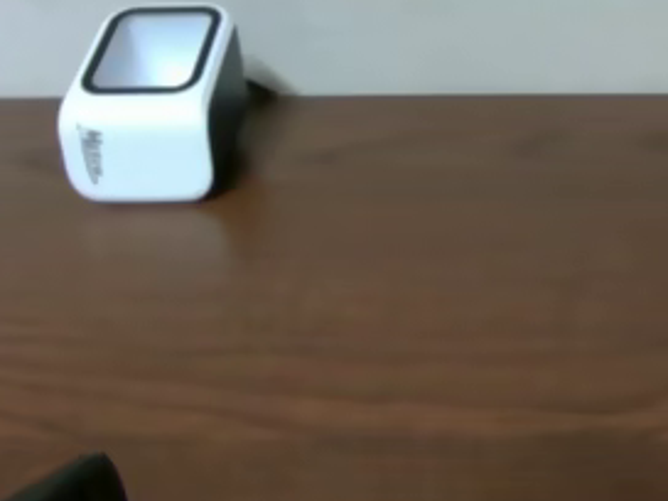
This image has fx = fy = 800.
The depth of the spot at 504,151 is 52.0 cm.
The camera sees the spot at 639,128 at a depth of 52.7 cm.
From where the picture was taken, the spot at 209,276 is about 43.8 cm away.
